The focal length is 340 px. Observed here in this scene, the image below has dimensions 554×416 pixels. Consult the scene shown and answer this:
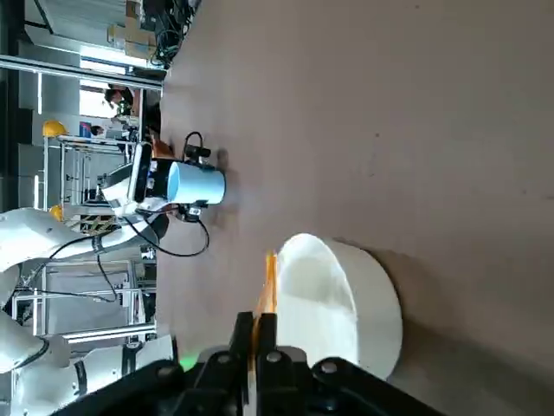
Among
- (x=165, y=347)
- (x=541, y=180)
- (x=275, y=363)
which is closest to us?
(x=275, y=363)

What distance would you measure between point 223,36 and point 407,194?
539mm

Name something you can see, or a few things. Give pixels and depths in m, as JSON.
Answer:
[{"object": "brush", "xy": [269, 284], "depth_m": 0.185}, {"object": "plate", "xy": [338, 302], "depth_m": 0.252}]

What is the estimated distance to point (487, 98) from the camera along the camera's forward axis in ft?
0.547

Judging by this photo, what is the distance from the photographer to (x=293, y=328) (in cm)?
27.7

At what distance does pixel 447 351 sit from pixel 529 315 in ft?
0.168

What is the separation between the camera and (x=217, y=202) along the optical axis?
590 millimetres

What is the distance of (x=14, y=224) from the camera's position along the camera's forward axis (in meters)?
0.645

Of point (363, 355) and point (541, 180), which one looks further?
point (363, 355)

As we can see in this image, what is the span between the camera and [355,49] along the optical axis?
0.264m

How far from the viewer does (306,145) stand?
331 mm

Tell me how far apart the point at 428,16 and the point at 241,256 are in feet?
1.247

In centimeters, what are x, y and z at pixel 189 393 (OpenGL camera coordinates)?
(-2.2, -4.7, -8.4)

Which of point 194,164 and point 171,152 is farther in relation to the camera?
point 171,152

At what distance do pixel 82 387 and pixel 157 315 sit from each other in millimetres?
651

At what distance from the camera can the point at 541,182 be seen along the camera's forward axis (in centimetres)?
14.5

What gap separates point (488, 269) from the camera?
0.539ft

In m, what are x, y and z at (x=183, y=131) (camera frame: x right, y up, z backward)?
(-0.279, 0.229, -0.983)
